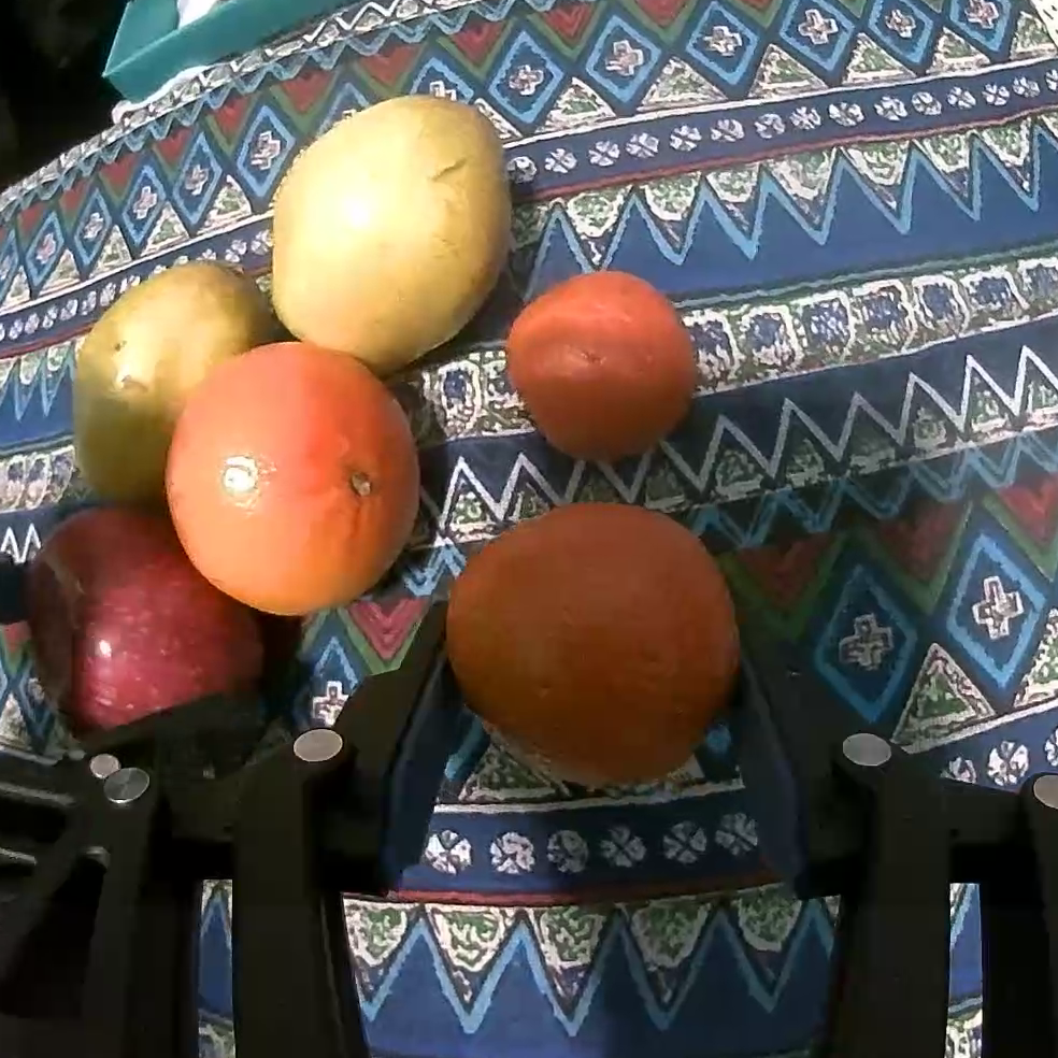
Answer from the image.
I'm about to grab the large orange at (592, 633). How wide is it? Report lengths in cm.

Around 4.3cm, I'd say.

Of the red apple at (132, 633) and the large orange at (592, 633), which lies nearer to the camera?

I'd say the large orange.

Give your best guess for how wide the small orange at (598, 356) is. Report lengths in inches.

Around 1.6in across.

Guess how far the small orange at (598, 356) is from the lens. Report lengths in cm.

I'd say 14.5cm.

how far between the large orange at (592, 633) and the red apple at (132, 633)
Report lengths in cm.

Close to 11.5cm.

